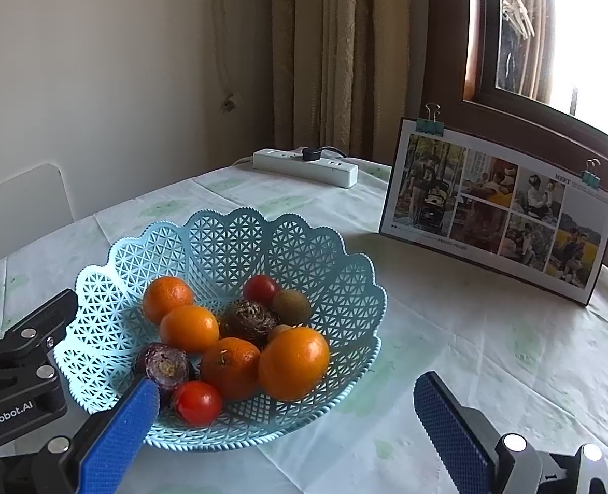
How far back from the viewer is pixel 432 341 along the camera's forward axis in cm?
23.3

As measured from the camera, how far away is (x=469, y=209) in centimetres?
32.6

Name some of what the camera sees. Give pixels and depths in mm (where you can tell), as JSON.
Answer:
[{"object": "dark-framed window", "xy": [600, 36]}, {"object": "photo collage card", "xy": [496, 213], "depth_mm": 314}, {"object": "light blue lattice basket", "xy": [314, 265], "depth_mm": 257}, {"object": "dark wrinkled fruit", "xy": [250, 321], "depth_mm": 207}, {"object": "white power strip", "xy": [305, 166], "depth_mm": 516}]

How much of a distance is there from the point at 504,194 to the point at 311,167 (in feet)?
0.994

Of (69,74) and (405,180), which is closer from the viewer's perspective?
(405,180)

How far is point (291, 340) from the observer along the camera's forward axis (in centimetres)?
16.4

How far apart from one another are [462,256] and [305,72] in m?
0.657

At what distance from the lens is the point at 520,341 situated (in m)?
0.232

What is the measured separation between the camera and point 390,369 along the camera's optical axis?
209mm

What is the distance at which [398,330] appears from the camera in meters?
0.242

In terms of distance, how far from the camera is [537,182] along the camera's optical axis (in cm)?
28.6

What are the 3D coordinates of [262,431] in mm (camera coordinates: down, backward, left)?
(87, -132, 19)

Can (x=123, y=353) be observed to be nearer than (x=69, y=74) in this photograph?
Yes

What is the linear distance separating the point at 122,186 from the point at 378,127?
0.645 m

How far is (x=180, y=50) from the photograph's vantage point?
636 mm

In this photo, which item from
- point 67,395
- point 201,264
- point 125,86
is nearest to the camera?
point 67,395

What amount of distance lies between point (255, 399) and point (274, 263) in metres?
0.124

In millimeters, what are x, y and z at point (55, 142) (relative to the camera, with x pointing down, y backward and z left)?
(-253, -519, 537)
